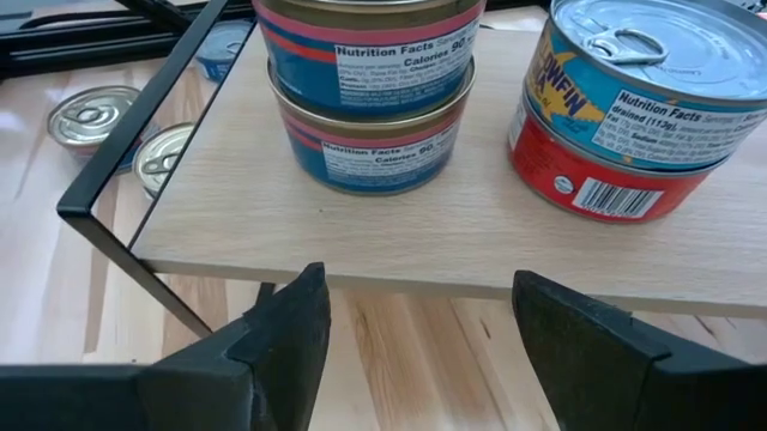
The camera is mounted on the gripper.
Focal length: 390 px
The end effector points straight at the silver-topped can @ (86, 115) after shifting 0.293 m to the left and 0.018 m up.
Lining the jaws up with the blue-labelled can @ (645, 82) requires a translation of 0.069 m to the right and 0.053 m up.
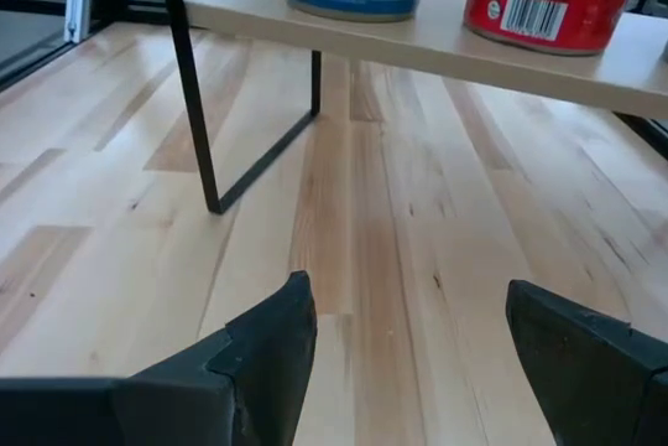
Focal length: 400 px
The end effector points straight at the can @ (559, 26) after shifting 0.078 m to the right and 0.079 m up.
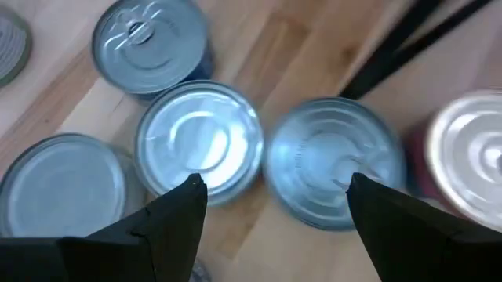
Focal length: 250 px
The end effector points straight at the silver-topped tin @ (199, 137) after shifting 0.046 m to the left and 0.001 m up.
